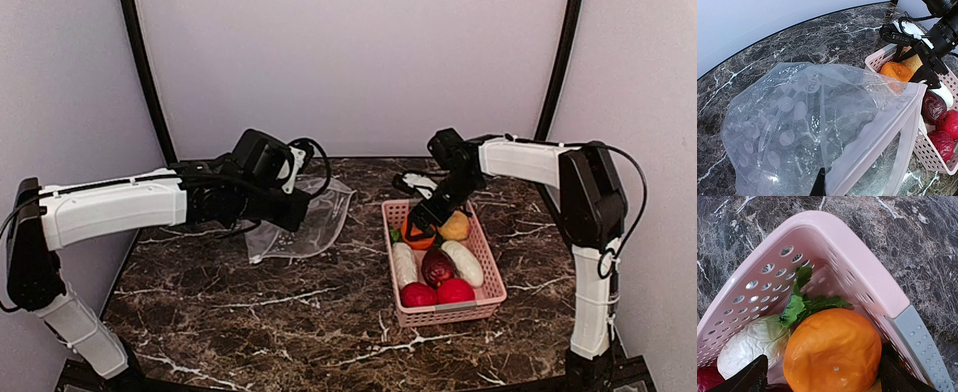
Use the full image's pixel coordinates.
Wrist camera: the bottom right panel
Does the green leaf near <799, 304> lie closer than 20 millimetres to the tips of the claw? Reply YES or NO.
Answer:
NO.
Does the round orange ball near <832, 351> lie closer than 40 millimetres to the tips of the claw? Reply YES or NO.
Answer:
YES.
